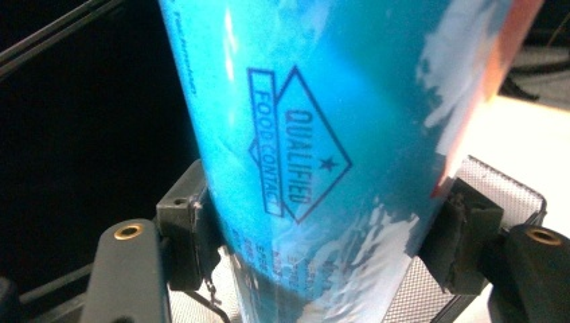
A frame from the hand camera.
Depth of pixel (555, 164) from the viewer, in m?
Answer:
Around 0.313m
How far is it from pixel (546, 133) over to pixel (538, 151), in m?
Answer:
Around 0.030m
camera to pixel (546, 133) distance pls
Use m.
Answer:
Around 0.343m
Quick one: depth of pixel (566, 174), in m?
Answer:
Around 0.302m
